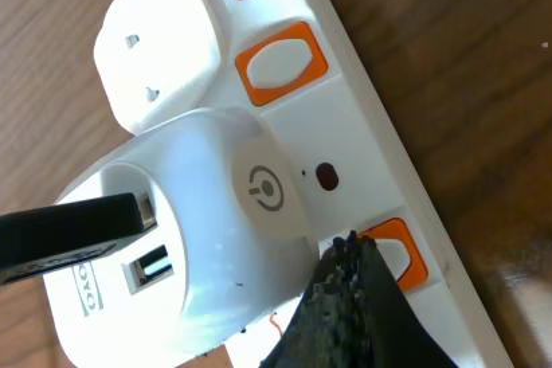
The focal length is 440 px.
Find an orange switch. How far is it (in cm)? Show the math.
Location: (281, 65)
Endpoints: (243, 82), (317, 45)
Size in the image = √((317 - 243)² + (82 - 45)²) = 83 px
Actual size ≈ 2.1 cm
Depth = focal length × actual size / size in the image = 440 × 2.1 / 83 = 11.1 cm
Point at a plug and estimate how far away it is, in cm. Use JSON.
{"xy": [159, 57], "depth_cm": 12.3}
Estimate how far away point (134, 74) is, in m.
0.128
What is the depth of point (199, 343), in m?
0.083
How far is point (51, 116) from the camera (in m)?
0.198
